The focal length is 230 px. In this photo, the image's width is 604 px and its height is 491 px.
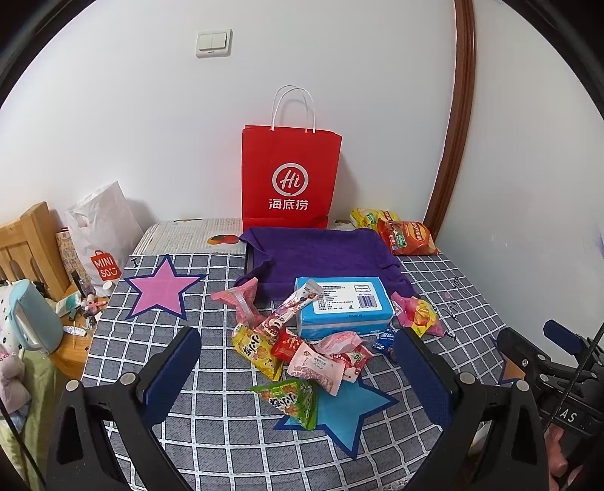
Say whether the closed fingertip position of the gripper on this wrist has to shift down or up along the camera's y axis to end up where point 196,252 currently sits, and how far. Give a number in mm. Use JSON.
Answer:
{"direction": "up", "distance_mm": 56}

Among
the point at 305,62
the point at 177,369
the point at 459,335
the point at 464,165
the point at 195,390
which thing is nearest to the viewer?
the point at 177,369

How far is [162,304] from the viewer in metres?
0.374

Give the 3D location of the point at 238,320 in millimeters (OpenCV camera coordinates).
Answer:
(-93, 90, 346)

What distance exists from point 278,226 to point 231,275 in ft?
0.649

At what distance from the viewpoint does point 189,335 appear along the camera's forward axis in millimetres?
92

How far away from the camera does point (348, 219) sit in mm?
759

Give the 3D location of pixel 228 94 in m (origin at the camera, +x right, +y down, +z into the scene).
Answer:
(-0.177, -0.425, 0.459)

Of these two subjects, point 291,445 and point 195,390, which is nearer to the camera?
point 291,445

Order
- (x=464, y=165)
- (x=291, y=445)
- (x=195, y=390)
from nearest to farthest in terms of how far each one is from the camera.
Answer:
(x=291, y=445) < (x=195, y=390) < (x=464, y=165)

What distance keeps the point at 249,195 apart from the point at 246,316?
12.41 inches

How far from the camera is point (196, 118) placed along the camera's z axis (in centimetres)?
47.8

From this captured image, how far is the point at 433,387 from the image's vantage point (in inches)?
2.59

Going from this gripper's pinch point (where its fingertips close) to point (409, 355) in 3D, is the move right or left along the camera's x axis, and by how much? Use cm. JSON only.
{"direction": "right", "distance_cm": 5.0}

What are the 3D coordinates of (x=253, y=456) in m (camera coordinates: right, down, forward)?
(-0.053, 0.232, 0.200)

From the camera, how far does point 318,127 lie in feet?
1.841

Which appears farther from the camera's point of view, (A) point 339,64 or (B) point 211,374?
(A) point 339,64

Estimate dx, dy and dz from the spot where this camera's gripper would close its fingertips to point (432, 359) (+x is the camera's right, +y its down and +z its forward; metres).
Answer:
(0.054, 0.004, -0.056)

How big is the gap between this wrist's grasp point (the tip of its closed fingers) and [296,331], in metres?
0.258

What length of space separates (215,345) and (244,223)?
0.338 metres

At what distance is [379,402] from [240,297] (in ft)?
0.849

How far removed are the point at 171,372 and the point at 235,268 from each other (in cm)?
41.6

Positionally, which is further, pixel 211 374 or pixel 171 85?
pixel 171 85

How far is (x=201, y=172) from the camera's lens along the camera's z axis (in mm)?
571

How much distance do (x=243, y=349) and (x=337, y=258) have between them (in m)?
0.323

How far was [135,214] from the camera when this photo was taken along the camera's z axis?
58.4cm

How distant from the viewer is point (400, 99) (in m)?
0.528
